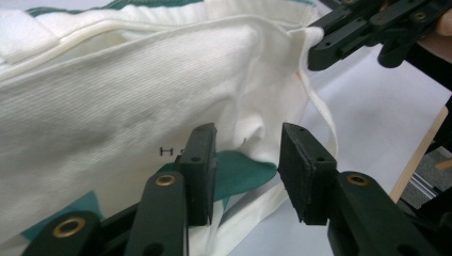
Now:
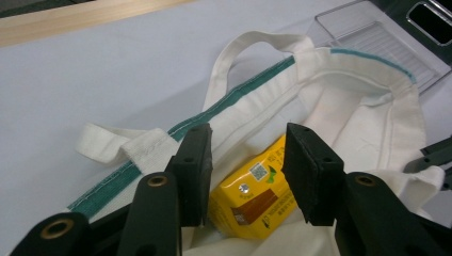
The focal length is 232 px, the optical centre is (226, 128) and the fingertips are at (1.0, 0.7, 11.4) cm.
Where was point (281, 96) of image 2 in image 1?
[186, 25]
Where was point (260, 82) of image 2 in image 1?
[159, 5]
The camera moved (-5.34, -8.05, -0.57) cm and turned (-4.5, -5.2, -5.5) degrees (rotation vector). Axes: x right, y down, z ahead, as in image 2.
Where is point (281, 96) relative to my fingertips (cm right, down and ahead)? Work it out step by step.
Match in image 1: (186, 25)
Lens distortion: small
Corrected for the turn = (186, 25) rotated by (4.5, 5.2, 5.5) degrees = (217, 1)
Disparity in y = 1 − 96 = -95 px
Pixels from centre = 1 − 128 = -127 px
Depth = (focal length × move down − pixels from centre × move ahead) / disparity = (232 × (-8.05) − (-127) × (-0.57)) / (-95) = (-1867.6 − 72.39) / (-95) = -1939.99 / (-95) = 20.4 cm
Right of the camera = (x − centre x) × depth / focal length = (281 − 226) × 20.4 / 232 = 4.8 cm
Down from the camera = (y − centre y) × depth / focal length = (96 − 128) × 20.4 / 232 = -2.8 cm
From the fingertips = (right, down, depth) − fingertips = (4.8, -2.8, 20.4) − (1.0, 0.7, 11.4) = (3.8, -3.5, 9.0) cm
Would the fingertips close on that exact spot? no
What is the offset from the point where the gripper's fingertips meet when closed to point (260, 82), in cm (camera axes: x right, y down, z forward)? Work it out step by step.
Match in image 1: (159, 5)
Lens distortion: small
Corrected for the turn = (159, 5) rotated by (4.5, 5.2, 5.5) degrees = (192, -22)
Disparity in y = -22 − 82 = -104 px
Pixels from centre = -22 − 128 = -150 px
Depth = (focal length × move down − pixels from centre × move ahead) / disparity = (232 × (-8.05) − (-150) × (-0.57)) / (-104) = (-1867.6 − 85.5) / (-104) = -1953.1 / (-104) = 18.8 cm
Right of the camera = (x − centre x) × depth / focal length = (260 − 226) × 18.8 / 232 = 2.8 cm
Down from the camera = (y − centre y) × depth / focal length = (82 − 128) × 18.8 / 232 = -3.7 cm
From the fingertips = (right, down, depth) − fingertips = (2.8, -3.7, 18.8) − (1.0, 0.7, 11.4) = (1.8, -4.4, 7.4) cm
Would the fingertips close on that exact spot? no
